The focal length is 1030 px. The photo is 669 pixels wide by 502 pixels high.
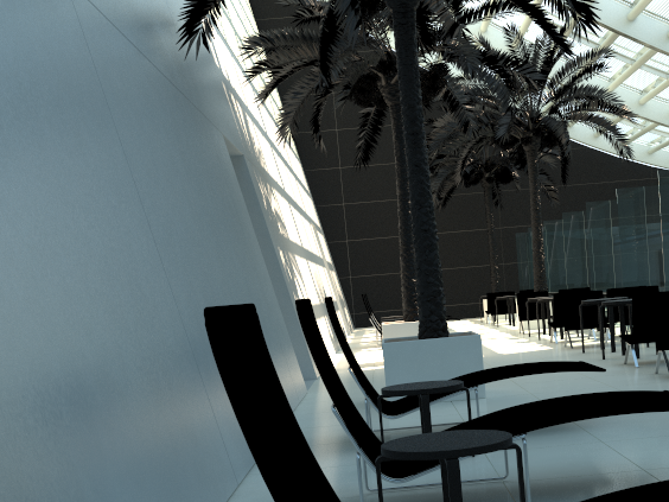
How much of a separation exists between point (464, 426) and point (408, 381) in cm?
459

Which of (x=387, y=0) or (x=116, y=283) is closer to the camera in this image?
(x=116, y=283)

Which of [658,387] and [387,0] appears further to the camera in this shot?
[387,0]

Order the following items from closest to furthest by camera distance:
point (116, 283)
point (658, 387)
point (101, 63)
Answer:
point (116, 283), point (101, 63), point (658, 387)

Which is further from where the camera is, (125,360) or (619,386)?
(619,386)

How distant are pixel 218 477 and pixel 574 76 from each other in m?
19.0

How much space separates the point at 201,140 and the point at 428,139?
48.5ft

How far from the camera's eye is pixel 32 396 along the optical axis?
3610 mm

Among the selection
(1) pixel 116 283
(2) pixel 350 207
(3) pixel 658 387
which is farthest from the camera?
(2) pixel 350 207

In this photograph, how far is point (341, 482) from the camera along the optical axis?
249 inches

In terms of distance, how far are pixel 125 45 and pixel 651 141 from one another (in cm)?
2937

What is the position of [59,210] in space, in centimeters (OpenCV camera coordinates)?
(-121, -16, 478)

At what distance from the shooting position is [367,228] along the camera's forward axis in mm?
35631

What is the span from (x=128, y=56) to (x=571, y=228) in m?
17.8

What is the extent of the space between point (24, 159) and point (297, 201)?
20638 millimetres

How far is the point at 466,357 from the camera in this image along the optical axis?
10291 millimetres

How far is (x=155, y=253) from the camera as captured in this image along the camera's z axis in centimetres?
654

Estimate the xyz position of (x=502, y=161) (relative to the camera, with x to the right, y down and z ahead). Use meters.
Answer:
(5.35, -2.80, 33.27)

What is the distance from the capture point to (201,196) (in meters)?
9.33

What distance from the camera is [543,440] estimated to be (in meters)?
7.18

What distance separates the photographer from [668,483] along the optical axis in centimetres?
323

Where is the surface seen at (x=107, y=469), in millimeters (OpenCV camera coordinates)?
(-897, 863, 4104)

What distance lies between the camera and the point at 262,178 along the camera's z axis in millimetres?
16927
